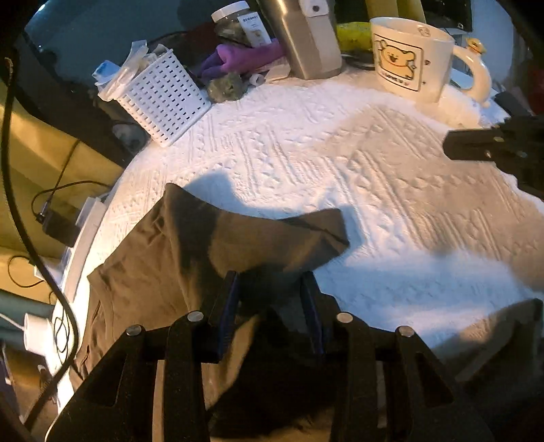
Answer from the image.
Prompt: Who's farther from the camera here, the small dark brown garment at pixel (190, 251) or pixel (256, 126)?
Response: Pixel (256, 126) is further.

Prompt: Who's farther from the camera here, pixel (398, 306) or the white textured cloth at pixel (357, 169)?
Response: The white textured cloth at pixel (357, 169) is further.

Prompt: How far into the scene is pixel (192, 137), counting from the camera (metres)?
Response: 0.245m or so.

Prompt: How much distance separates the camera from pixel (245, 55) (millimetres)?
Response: Depth: 222mm.

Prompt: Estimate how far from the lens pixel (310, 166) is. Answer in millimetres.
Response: I'd estimate 160mm.

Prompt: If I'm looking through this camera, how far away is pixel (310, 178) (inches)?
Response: Roughly 6.1in.

